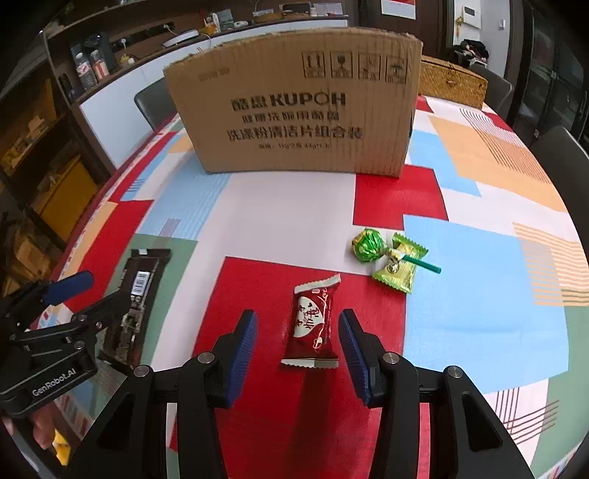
range offset the spot at pixel (429, 172) behind the spot at pixel (430, 398) ... 160mm
camera-to-spot at pixel (201, 338) distance ... 156mm
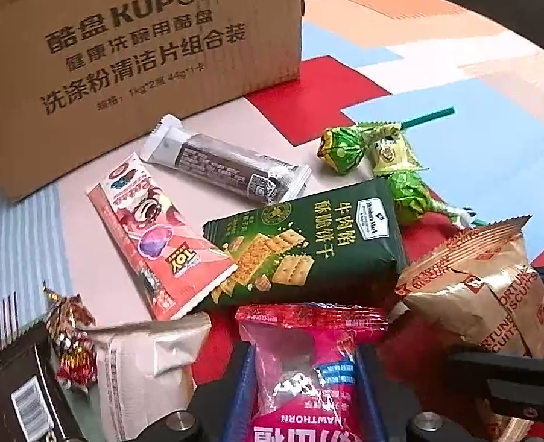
range offset the spot at pixel (204, 121) behind the spot at pixel (215, 193) ... 46mm
camera-to-spot at pixel (90, 236) distance ... 187mm
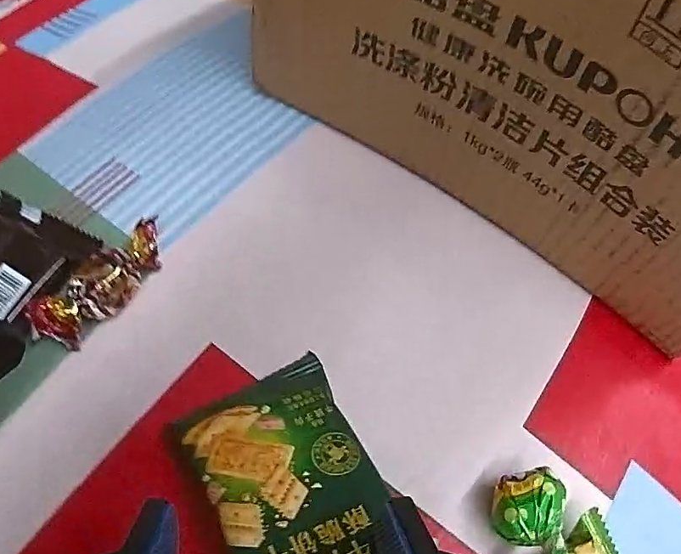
range offset the spot at pixel (499, 88) behind the spot at pixel (274, 449) ... 25mm
camera-to-spot at pixel (431, 445) distance ... 167mm
